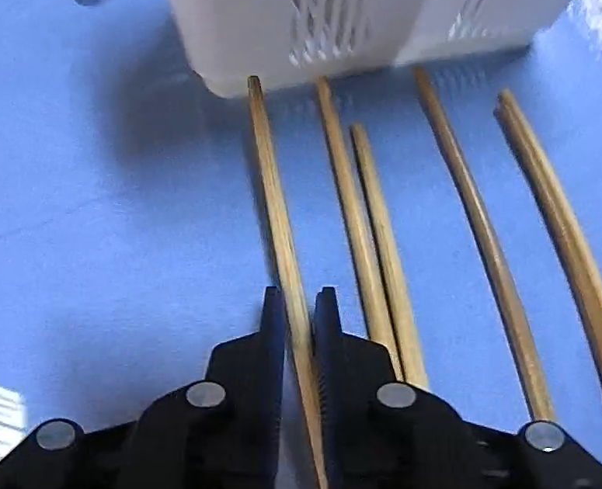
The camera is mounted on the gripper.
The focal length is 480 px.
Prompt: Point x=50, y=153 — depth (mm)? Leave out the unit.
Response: 151

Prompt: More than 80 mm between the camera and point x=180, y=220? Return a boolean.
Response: True

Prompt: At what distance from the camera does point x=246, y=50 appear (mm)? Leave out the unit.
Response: 126

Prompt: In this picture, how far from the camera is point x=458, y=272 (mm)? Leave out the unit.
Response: 149

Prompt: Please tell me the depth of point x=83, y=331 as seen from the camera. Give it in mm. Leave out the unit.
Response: 141

